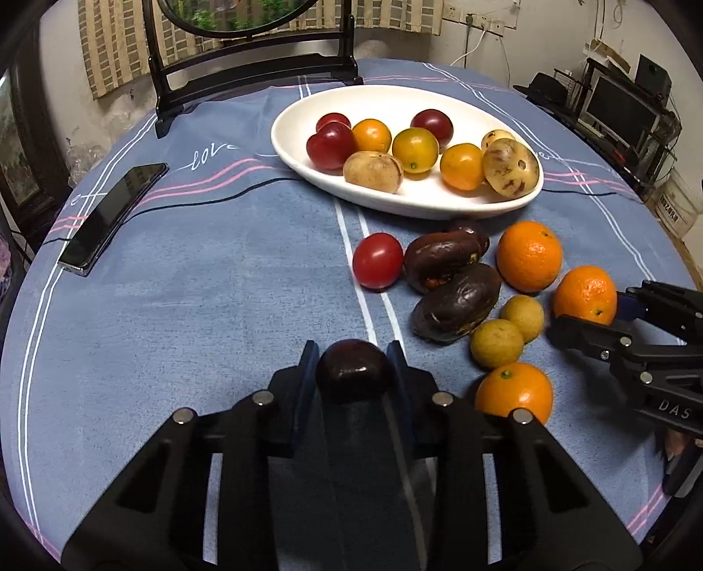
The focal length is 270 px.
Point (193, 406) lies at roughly 10.6 centimeters from the camera.
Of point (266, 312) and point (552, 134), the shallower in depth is point (266, 312).
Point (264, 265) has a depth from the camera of 15.6 centimeters.
